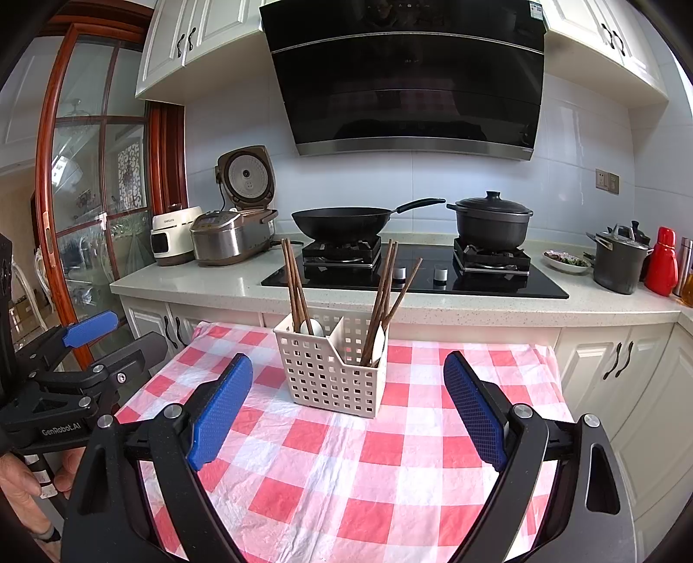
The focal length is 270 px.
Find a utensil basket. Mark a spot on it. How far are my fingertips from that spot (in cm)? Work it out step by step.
Where the fingertips would meet: pixel (350, 360), depth ~ 12.9 cm
Utensil basket: pixel (323, 372), depth ~ 35.9 cm
Forward = object depth - fingertip depth = 35.9 - 12.9 = 23.0 cm
Right of the fingertips ~ -3.5 cm
Down from the fingertips ~ 8.3 cm
Total distance = sqrt(forward**2 + right**2 + down**2) = sqrt(23.0**2 + (-3.5)**2 + 8.3**2) = 24.7 cm
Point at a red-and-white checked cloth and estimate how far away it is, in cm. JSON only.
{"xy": [302, 483], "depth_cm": 26.8}
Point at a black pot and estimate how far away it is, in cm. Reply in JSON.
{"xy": [489, 223], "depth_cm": 62.1}
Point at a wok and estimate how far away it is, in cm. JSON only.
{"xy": [335, 225], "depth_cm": 70.6}
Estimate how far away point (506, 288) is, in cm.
56.8
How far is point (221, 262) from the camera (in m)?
0.856
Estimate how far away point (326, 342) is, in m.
0.335
